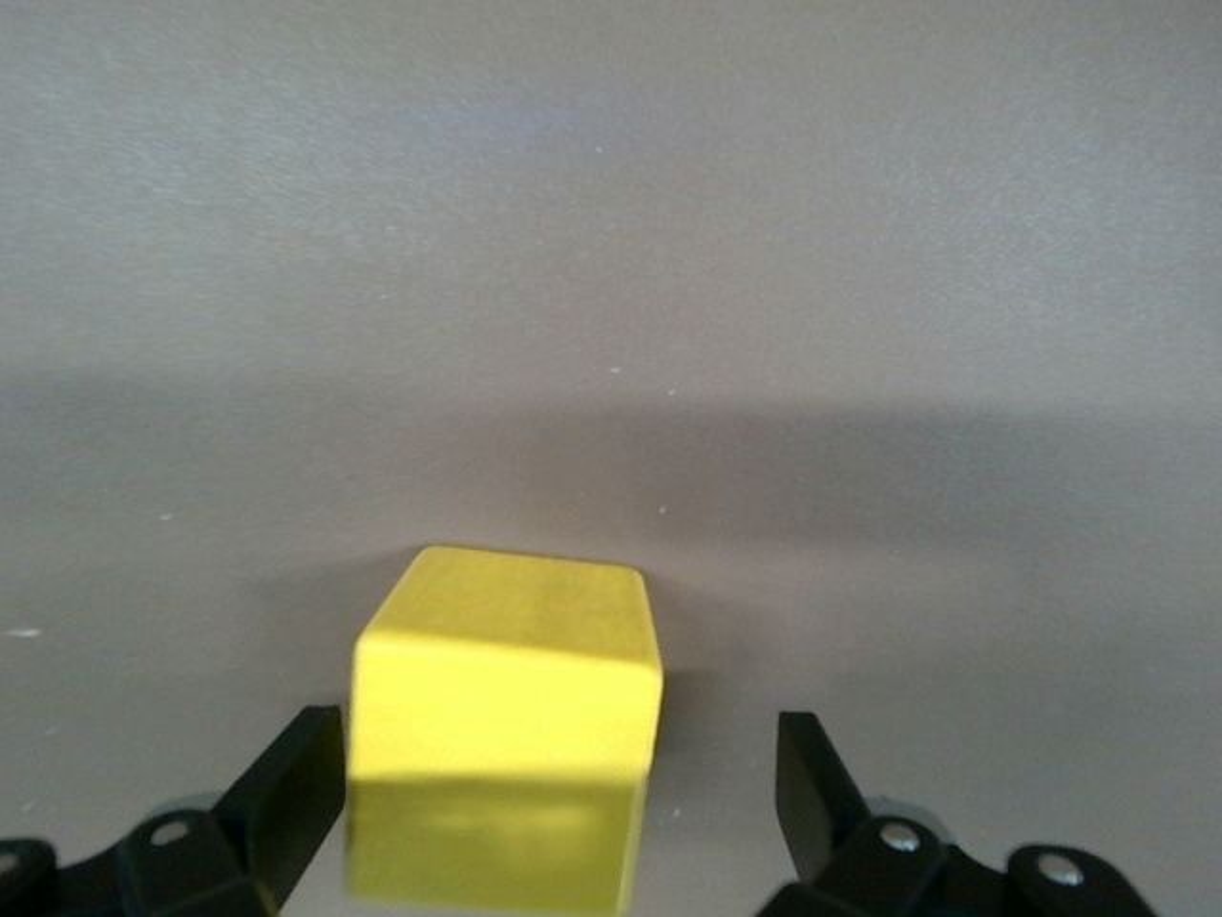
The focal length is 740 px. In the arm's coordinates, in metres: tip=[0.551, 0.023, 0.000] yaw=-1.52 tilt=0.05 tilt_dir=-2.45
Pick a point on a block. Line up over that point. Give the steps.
Block: pixel (508, 709)
Going straight down, the gripper lands at: (567, 730)
Offset right in the picture ≈ -0.008 m
Offset up in the picture ≈ 0.028 m
Picture right, in the arm's axes = (cos(yaw), sin(yaw)) = (cos(-1.52), sin(-1.52)) = (0.051, -0.999)
Picture up, in the arm's axes = (-sin(yaw), cos(yaw)) = (0.999, 0.051)
Move = offset right × picture right + offset up × picture up = -0.008 × (0.051, -0.999) + 0.028 × (0.999, 0.051) = (0.028, 0.009) m
New position = tip + move = (0.551, 0.023) + (0.028, 0.009) = (0.579, 0.032) m
Distance to move = √(0.028² + 0.009²) = 0.029 m
Lined up before moving (within 0.02 m)? 0.029 ≥ 0.02, so no
